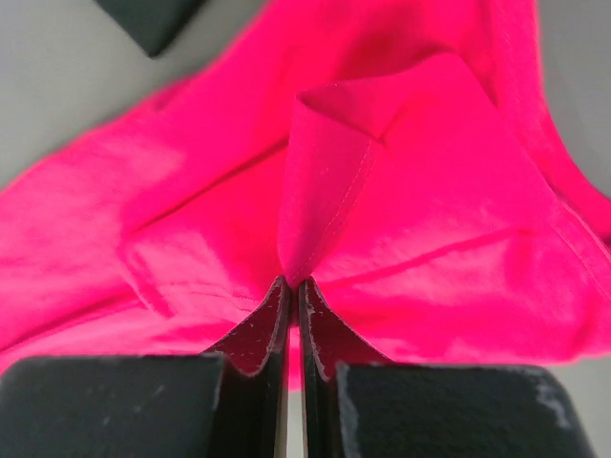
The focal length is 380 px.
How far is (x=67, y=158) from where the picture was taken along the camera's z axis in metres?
0.202

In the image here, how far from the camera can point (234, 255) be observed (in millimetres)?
188

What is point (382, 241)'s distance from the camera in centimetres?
16.6

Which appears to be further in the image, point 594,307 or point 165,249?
point 165,249

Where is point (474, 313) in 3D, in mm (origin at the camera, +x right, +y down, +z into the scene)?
(80, 38, 176)

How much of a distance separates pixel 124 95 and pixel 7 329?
24.6cm

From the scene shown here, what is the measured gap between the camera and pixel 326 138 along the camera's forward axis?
142mm

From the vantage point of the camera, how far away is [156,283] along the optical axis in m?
0.213

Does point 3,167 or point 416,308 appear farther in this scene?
point 3,167

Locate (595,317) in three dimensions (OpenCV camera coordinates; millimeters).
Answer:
(120, 35, 153)

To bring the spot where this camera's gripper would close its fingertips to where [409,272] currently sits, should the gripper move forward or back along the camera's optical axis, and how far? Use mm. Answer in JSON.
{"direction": "forward", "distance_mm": 27}

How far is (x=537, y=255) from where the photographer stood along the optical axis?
0.152m

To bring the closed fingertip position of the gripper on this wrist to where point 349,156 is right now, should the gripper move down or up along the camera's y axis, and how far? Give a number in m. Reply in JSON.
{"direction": "up", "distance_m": 0.050}

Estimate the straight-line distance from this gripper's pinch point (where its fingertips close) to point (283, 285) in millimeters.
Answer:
21

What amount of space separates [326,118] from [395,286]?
88 mm

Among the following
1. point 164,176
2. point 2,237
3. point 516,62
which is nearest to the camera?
point 516,62

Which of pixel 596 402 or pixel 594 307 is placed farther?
pixel 596 402

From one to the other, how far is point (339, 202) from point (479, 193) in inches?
2.16

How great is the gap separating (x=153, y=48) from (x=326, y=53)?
7.7 cm

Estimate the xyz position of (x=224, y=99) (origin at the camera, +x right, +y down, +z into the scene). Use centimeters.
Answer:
(-3.1, -5.1, 14.5)

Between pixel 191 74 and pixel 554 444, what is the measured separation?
0.178 meters

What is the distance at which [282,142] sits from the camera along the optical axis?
0.525ft

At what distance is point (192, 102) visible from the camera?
5.85 inches

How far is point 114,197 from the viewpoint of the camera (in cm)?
20.6

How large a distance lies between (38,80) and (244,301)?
0.508ft

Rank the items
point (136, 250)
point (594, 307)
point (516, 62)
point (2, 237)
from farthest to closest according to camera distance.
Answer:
point (2, 237) > point (136, 250) > point (594, 307) > point (516, 62)

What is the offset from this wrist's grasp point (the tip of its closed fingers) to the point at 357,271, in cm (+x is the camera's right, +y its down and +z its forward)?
(2.8, -0.1, 2.9)
